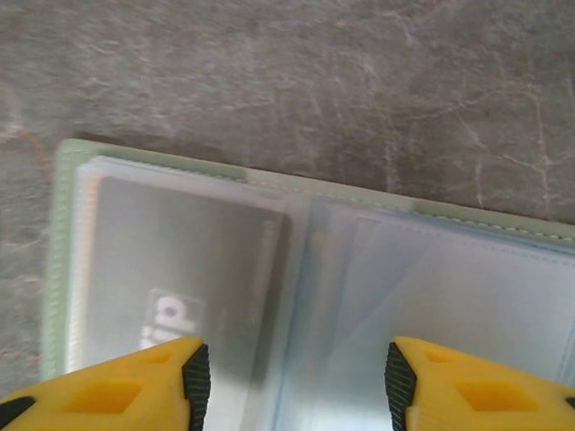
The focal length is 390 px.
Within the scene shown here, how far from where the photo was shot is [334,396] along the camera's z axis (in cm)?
10.2

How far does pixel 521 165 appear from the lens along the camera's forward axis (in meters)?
0.090

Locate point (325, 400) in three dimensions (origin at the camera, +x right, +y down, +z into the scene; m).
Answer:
(0.010, 0.048, 0.102)

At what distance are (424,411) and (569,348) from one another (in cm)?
4.6

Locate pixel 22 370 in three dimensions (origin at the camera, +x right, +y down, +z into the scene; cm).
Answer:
(-9.0, 5.3, 13.5)

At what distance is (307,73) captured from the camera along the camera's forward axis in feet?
0.324

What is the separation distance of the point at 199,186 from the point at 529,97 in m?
0.085

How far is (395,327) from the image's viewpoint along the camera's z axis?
99 millimetres

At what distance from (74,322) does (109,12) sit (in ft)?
0.308

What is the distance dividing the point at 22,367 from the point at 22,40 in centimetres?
10.6

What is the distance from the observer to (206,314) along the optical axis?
11.1cm

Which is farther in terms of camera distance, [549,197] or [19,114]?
[19,114]

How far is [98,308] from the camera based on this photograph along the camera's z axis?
12.1cm

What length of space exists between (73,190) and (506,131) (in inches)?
4.76

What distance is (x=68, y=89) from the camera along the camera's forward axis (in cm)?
11.6

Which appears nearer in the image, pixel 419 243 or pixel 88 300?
pixel 419 243

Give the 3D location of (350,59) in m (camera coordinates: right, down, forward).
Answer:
(0.016, -0.039, 0.096)

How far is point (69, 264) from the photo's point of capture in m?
0.124

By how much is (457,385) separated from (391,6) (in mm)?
84

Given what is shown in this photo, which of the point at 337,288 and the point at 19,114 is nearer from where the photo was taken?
the point at 337,288

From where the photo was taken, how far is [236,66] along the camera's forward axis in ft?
0.337
